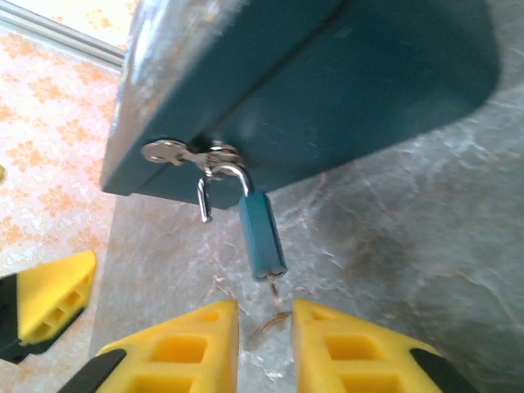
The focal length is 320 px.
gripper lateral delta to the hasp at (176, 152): 3.2 cm left.
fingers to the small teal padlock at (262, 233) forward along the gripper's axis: 1.0 cm.
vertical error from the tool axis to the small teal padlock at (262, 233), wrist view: 2.2 cm up.
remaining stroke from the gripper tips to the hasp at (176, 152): 3.9 cm.
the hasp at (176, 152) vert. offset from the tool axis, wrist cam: 3.6 cm up.
